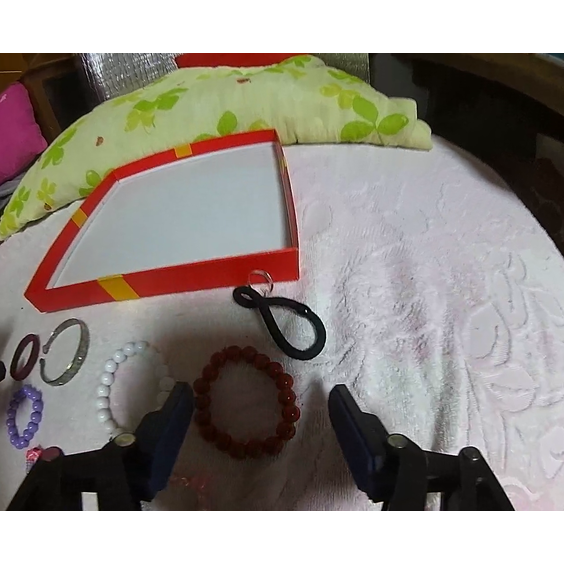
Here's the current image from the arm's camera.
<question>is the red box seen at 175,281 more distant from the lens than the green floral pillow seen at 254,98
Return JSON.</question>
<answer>{"value": false}</answer>
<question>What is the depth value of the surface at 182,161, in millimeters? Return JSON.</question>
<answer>{"value_mm": 361}</answer>
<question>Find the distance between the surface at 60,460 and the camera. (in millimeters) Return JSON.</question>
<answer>{"value_mm": 49}</answer>
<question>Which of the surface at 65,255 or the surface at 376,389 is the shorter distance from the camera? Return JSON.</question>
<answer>{"value": "surface at 376,389"}</answer>
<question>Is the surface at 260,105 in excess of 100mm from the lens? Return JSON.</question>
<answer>{"value": true}</answer>
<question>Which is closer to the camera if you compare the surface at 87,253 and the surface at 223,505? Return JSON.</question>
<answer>{"value": "surface at 223,505"}</answer>
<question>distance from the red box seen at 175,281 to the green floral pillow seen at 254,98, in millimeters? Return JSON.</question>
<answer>{"value_mm": 310}</answer>
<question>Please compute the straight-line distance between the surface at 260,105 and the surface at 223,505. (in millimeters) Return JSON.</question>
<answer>{"value_mm": 438}</answer>
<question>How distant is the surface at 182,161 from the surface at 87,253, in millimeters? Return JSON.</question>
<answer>{"value_mm": 200}</answer>
